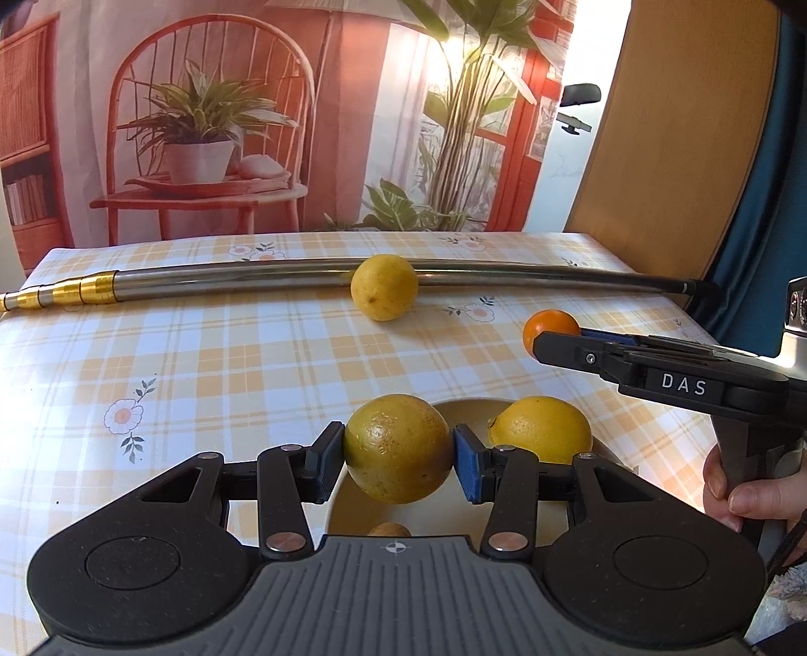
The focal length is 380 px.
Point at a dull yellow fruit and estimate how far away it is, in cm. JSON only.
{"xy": [397, 449], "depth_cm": 12.4}
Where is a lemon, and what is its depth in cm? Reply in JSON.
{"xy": [542, 429], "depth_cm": 19.3}
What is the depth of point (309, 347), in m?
0.288
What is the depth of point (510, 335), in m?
0.345
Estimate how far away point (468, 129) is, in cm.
66.0
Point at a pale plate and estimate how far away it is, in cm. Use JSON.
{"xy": [466, 411], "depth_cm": 23.2}
